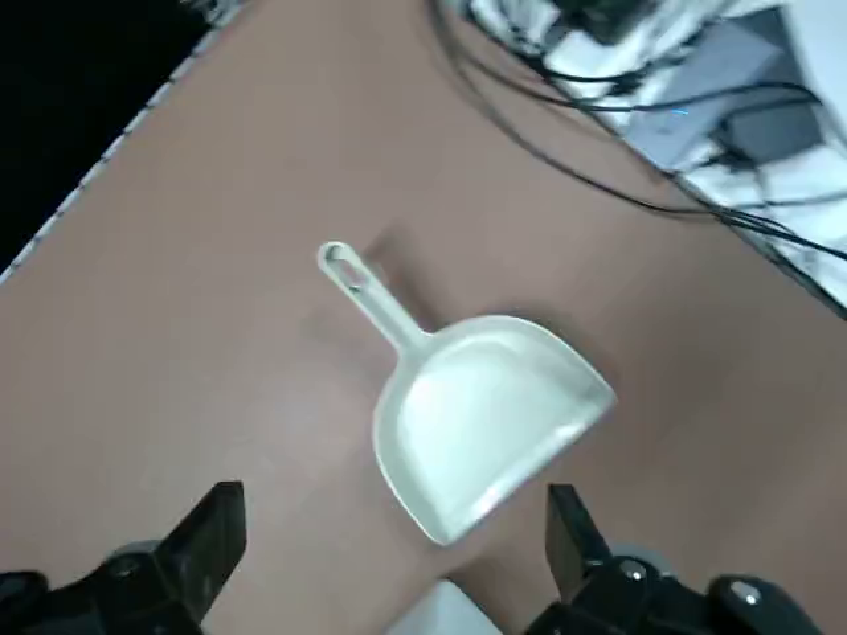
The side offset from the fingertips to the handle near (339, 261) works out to 8.5 cm to the left.
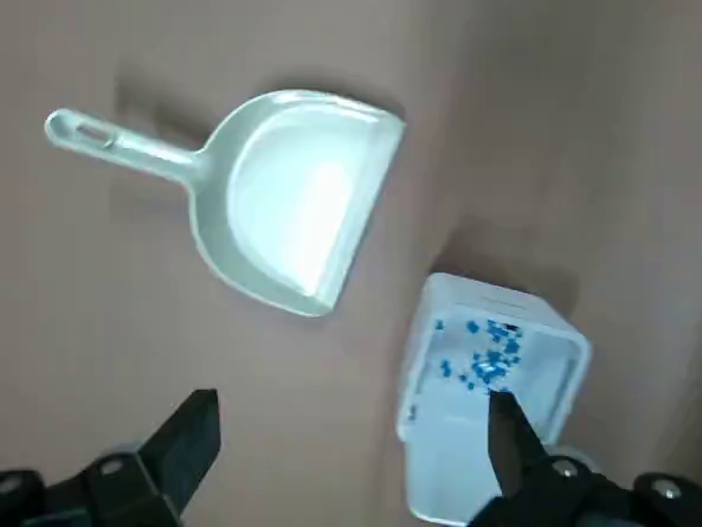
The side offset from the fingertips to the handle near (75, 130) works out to 27.3 cm to the left.
